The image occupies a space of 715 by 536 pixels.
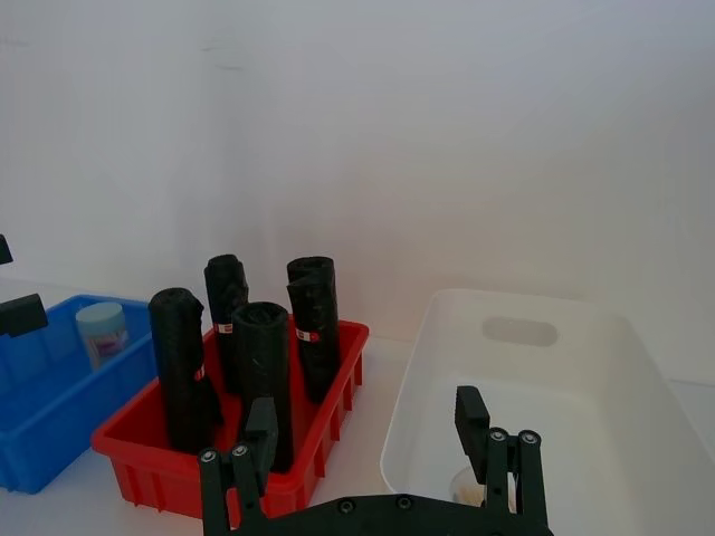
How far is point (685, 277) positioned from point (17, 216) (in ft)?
3.20

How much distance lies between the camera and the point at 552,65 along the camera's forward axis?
442 mm

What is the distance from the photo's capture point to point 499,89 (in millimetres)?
465

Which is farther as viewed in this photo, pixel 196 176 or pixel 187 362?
pixel 196 176

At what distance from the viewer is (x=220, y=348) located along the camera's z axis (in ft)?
1.58

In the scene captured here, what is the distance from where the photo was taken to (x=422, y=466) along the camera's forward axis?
0.40m

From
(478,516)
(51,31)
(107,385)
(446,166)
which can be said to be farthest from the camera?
(51,31)

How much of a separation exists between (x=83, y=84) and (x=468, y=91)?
1.715ft

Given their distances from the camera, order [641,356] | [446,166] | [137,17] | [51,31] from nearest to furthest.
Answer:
[641,356], [446,166], [137,17], [51,31]

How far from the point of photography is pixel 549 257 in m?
0.52

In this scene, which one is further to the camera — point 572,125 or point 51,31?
point 51,31

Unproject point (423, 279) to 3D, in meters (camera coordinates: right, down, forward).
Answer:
(0.088, 0.014, 0.574)

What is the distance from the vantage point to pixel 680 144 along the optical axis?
43.5cm

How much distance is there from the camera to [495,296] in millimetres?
487

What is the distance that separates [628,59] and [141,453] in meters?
0.56

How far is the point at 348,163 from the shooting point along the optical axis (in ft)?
1.78

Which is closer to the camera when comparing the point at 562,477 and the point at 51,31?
the point at 562,477

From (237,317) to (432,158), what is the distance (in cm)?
29.9

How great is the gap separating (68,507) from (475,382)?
0.41 m

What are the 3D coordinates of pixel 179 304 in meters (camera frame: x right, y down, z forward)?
(-0.145, 0.029, 0.360)

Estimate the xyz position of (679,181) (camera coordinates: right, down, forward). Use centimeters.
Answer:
(33.2, -9.0, 44.7)

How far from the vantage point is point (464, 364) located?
51.0cm

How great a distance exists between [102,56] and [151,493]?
0.55 metres
